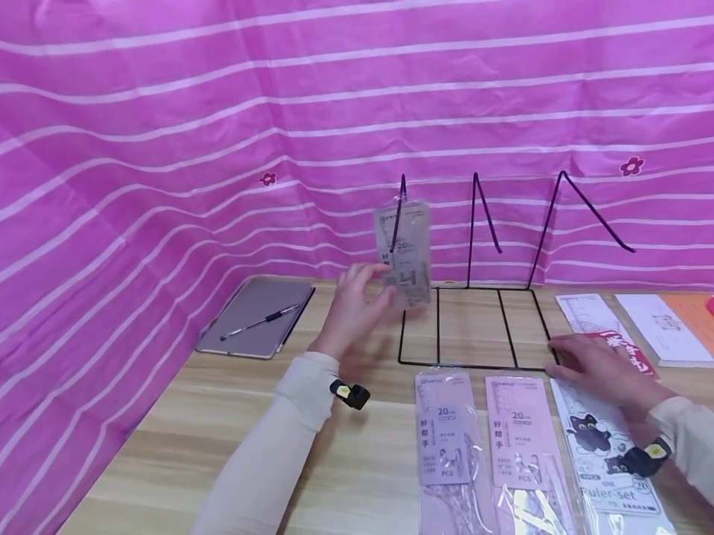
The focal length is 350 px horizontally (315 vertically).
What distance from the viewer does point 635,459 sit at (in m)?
0.375

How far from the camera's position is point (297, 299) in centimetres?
71.8

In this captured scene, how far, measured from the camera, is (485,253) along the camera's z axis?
0.670 metres

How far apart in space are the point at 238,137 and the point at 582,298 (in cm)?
68.3

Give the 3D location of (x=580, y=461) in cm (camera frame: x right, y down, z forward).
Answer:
(27.5, 26.6, 40.5)

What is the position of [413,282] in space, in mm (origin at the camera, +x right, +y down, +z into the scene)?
(94, 29, 573)

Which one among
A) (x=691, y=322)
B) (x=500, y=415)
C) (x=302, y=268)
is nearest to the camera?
(x=500, y=415)

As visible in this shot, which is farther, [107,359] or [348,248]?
[348,248]

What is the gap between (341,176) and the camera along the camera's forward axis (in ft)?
1.861

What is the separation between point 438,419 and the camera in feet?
1.546

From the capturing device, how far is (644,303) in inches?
23.34

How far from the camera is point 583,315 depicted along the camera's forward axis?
1.960ft

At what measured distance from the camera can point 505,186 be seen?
0.569 metres

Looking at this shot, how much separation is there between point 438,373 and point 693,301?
0.500m

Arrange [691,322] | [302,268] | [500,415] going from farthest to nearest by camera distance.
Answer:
[302,268]
[691,322]
[500,415]

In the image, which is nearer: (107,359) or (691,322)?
(107,359)

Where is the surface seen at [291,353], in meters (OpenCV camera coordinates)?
(-0.115, 0.168, 0.625)

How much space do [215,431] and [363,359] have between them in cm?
24.0

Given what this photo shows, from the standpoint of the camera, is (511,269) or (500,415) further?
(511,269)

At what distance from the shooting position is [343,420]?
49.7 cm

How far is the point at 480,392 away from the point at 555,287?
0.312 metres

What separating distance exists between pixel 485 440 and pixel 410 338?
0.701 feet

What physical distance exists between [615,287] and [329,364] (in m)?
0.568
